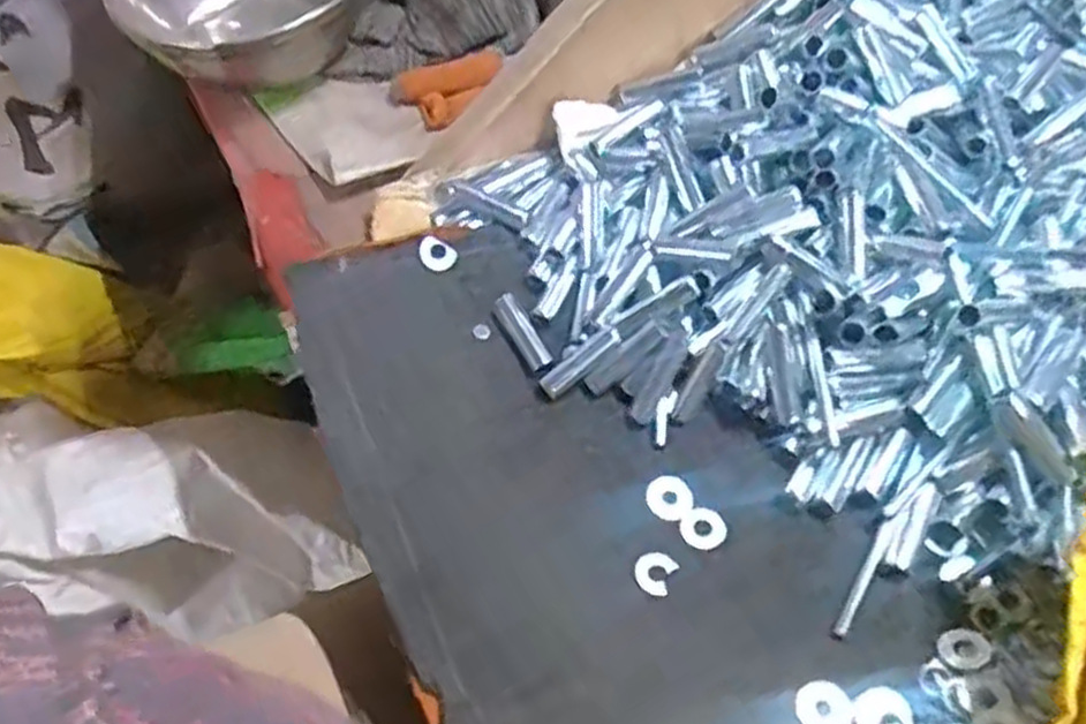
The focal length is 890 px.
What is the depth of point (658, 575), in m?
0.371
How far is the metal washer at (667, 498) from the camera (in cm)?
39.5
